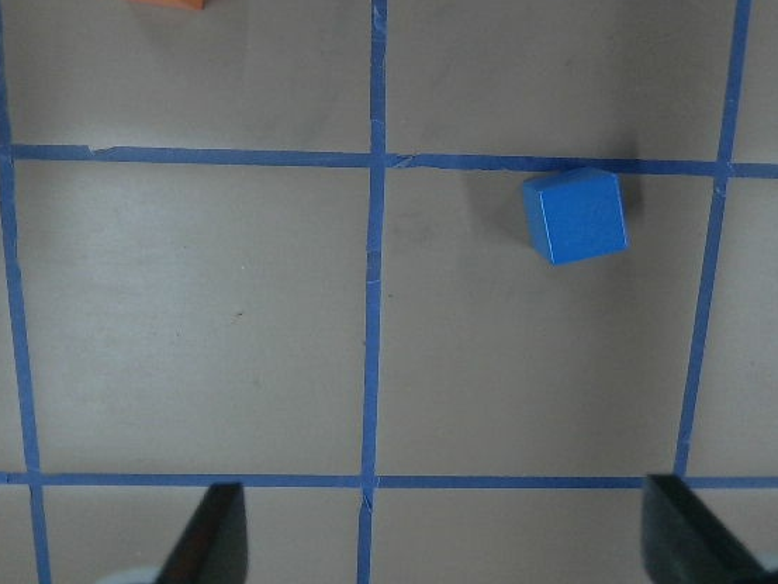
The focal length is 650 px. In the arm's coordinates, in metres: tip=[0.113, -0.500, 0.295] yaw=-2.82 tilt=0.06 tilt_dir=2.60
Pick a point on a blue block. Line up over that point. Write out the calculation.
Blue block: at (574, 207)
Where the gripper would land: (393, 275)
Error right in the picture ≈ 0.109 m
Error up in the picture ≈ 0.049 m
Picture right, in the arm's axes = (cos(yaw), sin(yaw)) = (cos(-2.82), sin(-2.82)) = (-0.949, -0.316)
Picture up, in the arm's axes = (-sin(yaw), cos(yaw)) = (0.316, -0.949)
Move = error right * picture right + error up * picture up = 0.109 * (-0.949, -0.316) + 0.049 * (0.316, -0.949) = (-0.088, -0.081) m
Target = tip + move = (0.113, -0.500) + (-0.088, -0.081) = (0.025, -0.581) m
Length of the move = sqrt((-0.088)^2 + (-0.081)^2) = 0.120 m
Lined up to begin with (within 0.02 m)? 0.120 >= 0.02, so no
